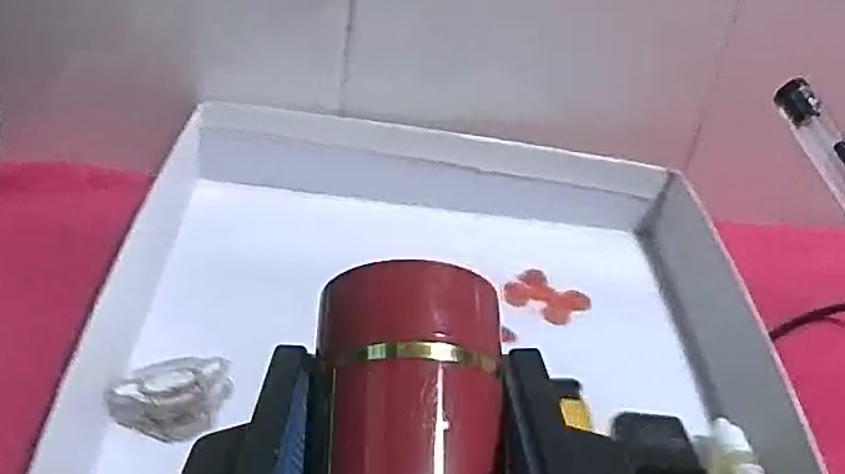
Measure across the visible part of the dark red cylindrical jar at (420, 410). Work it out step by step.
Actual size ~ 2.4 cm
Endpoints: (327, 410), (503, 410)
Size in pixels = 503 - 327 = 176 px
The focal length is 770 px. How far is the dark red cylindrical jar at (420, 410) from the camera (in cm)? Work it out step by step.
Depth = focal length * actual size / size in pixels = 770 * 2.4 / 176 = 10.5 cm
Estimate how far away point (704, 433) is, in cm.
28.9
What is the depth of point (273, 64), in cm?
36.2
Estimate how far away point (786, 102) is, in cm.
14.1
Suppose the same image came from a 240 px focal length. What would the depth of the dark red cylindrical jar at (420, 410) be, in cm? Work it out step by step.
Depth = focal length * actual size / size in pixels = 240 * 2.4 / 176 = 3.3 cm
